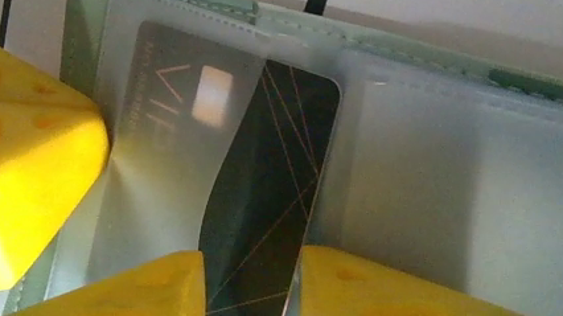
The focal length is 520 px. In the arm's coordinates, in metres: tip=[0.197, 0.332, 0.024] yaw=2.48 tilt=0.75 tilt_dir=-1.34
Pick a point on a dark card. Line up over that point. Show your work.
Dark card: pixel (272, 184)
Spot straight below the gripper: (278, 260)
Gap right in the image ≈ -0.002 m
Gap up in the image ≈ 0.015 m
Image right, in the arm's axes = (cos(yaw), sin(yaw)) = (cos(2.48), sin(2.48)) = (-0.789, 0.614)
Image up, in the arm's axes = (-sin(yaw), cos(yaw)) = (-0.614, -0.789)
Move = gap right × image right + gap up × image up = -0.002 × (-0.789, 0.614) + 0.015 × (-0.614, -0.789) = (-0.008, -0.013) m
New position = tip + move = (0.197, 0.332) + (-0.008, -0.013) = (0.189, 0.319) m
Length of the move = √((-0.008)² + (-0.013)²) = 0.015 m
Lined up before moving (within 0.02 m)? 0.015 < 0.02, so yes
